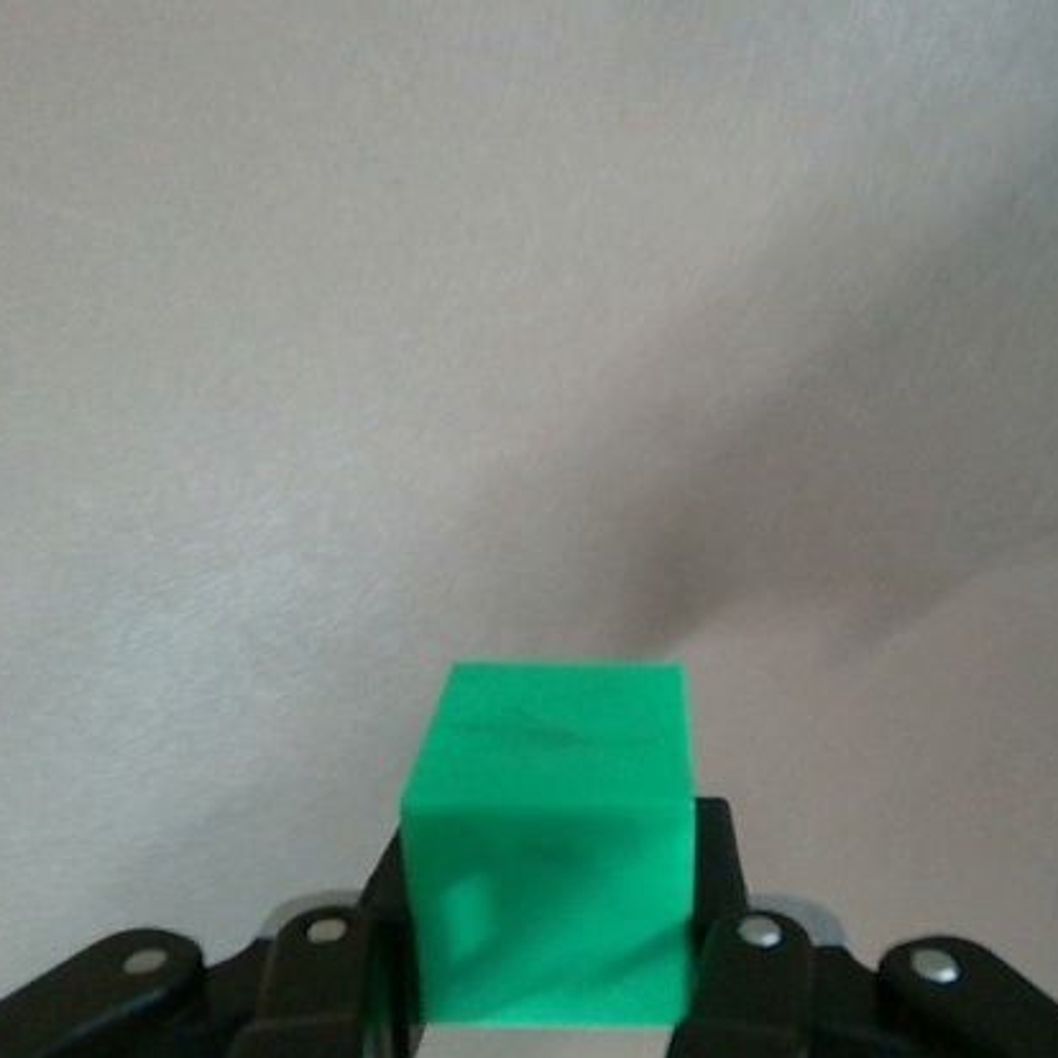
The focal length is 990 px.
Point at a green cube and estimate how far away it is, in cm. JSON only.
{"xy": [553, 844], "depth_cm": 11.4}
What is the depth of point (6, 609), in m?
0.225
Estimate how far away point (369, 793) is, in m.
0.230
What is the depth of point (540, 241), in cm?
19.9
